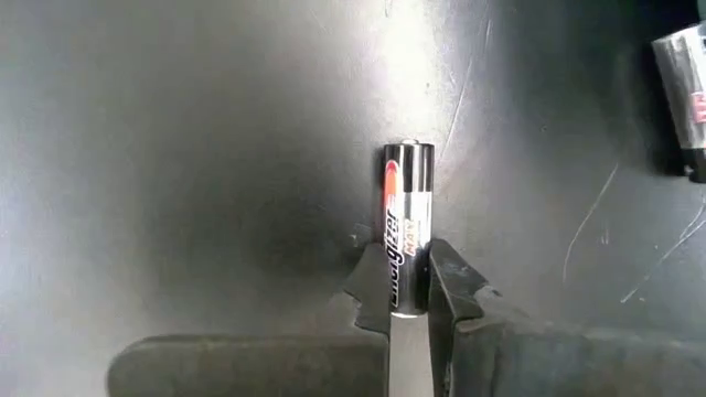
Find a black-and-silver battery. Give the pixel, then the depth in cm. (Use 'none' if it's out of view.) -> (x=407, y=225), 10.0 centimeters
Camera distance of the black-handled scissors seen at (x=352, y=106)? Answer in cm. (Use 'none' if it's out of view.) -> none
